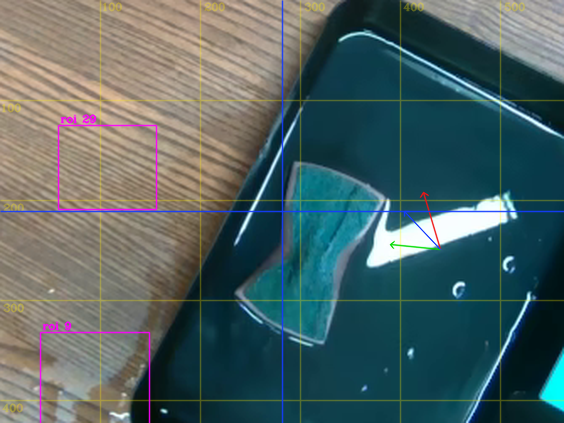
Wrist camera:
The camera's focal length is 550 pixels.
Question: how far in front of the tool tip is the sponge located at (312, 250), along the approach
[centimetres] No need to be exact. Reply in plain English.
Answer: The along-axis distance from the fingertips to the sponge located at (312, 250) works out to 19cm.

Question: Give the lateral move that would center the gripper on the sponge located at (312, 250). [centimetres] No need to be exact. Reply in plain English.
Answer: The TCP must translate sideways to align with the sponge located at (312, 250), by 4cm right.

